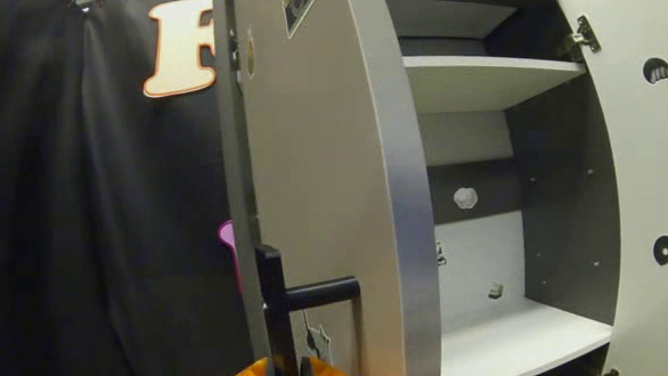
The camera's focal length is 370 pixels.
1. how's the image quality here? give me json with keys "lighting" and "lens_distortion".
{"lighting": "dim on the left, brighter on the cabinet shelves", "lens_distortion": "noticeable, straight edges look curved"}
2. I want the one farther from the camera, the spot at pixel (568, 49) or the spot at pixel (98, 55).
The spot at pixel (98, 55).
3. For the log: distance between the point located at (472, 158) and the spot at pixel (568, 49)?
29.4 cm.
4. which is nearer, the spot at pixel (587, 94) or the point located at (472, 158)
The spot at pixel (587, 94).
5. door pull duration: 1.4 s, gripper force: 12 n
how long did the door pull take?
1.4 s
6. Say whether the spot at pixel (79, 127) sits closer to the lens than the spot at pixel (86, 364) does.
No.
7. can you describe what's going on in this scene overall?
a cabinet stands open, showing pale shelves with nothing much on them and dark side panels. its door has a black handle piece near the bottom, and a bit of orange shows at the bottom edge of the view. to the left is a dark curtain with a pale, orange-edged letter shape on it.
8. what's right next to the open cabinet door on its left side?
a dark, draped curtain hangs to the left of the door.
